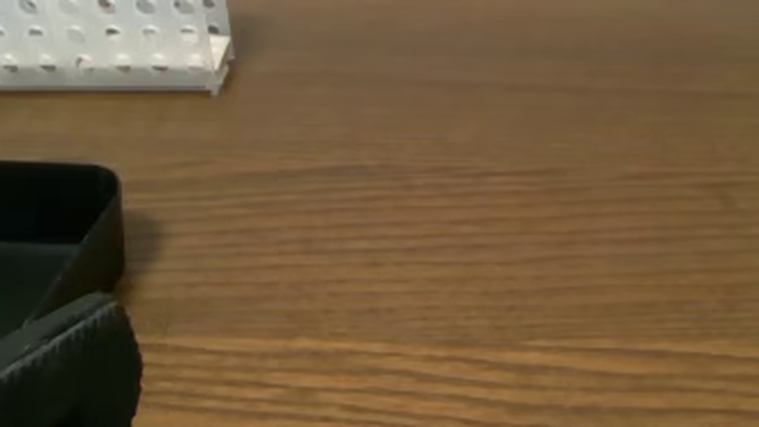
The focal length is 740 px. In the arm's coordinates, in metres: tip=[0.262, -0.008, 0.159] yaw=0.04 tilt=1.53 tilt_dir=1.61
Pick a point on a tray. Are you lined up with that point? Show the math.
Tray: pixel (23, 211)
Where the gripper would land if it went straight down: below the image
Error right in the image ≈ -0.211 m
Error up in the image ≈ 0.192 m
Image right, in the arm's axes = (cos(yaw), sin(yaw)) = (cos(0.04), sin(0.04)) = (0.999, 0.040)
Image up, in the arm's axes = (-sin(yaw), cos(yaw)) = (-0.040, 0.999)
Move = error right × image right + error up × image up = -0.211 × (0.999, 0.040) + 0.192 × (-0.040, 0.999) = (-0.218, 0.183) m
Target = tip + move = (0.262, -0.008) + (-0.218, 0.183) = (0.044, 0.175) m
Distance to move = √((-0.218)² + 0.183²) = 0.285 m
Lined up (within 0.02 m)? 0.285 ≥ 0.02, so no
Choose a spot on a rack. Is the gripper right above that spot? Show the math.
Rack: pixel (55, 7)
Where the gripper would land if it went straight down: below the image
Error right in the image ≈ -0.259 m
Error up in the image ≈ 0.329 m
Image right, in the arm's axes = (cos(yaw), sin(yaw)) = (cos(0.04), sin(0.04)) = (0.999, 0.040)
Image up, in the arm's axes = (-sin(yaw), cos(yaw)) = (-0.040, 0.999)
Move = error right × image right + error up × image up = -0.259 × (0.999, 0.040) + 0.329 × (-0.040, 0.999) = (-0.272, 0.318) m
Target = tip + move = (0.262, -0.008) + (-0.272, 0.318) = (-0.010, 0.310) m
Distance to move = √((-0.272)² + 0.318²) = 0.418 m
Lined up (within 0.02 m)? 0.418 ≥ 0.02, so no
